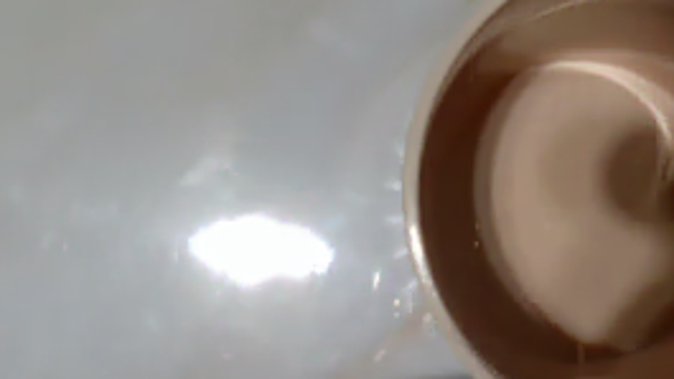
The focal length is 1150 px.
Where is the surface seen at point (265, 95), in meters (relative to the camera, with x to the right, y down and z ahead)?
(-0.017, -0.023, 0.284)

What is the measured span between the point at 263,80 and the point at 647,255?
0.10 m

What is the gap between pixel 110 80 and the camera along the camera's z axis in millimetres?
287

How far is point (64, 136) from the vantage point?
28.8 cm

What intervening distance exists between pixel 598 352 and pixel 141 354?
0.11 meters

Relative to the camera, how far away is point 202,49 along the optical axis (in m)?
0.29

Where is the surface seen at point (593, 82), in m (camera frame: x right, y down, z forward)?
(0.055, -0.023, 0.243)

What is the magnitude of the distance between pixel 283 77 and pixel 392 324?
6.6cm

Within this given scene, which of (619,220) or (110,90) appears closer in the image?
(619,220)

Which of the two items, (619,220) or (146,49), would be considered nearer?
(619,220)

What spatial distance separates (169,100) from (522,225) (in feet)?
0.31

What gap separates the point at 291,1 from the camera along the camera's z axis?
0.28 m

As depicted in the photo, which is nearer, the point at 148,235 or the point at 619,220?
the point at 619,220

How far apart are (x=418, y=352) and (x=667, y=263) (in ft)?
0.22

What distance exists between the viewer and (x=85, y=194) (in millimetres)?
287

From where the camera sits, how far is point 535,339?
242 mm

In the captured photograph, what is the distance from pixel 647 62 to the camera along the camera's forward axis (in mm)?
233

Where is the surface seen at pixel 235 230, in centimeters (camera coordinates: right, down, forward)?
(-2.5, 1.0, 28.4)

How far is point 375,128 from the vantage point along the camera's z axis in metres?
0.28

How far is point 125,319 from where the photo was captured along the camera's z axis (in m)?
0.28
